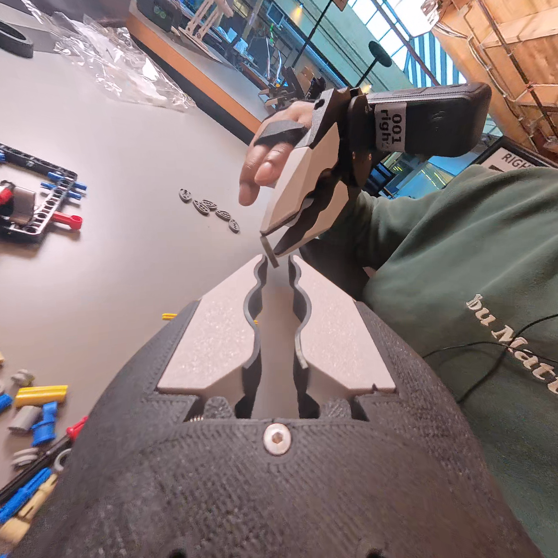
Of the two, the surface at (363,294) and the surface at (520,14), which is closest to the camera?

the surface at (363,294)

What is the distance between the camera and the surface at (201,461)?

47 mm

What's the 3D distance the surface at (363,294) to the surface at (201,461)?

390 mm

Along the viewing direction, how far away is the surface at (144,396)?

62 mm

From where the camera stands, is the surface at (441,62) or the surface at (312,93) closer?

the surface at (312,93)

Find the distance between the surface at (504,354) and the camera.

214 mm

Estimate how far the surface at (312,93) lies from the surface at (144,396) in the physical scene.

2376 mm

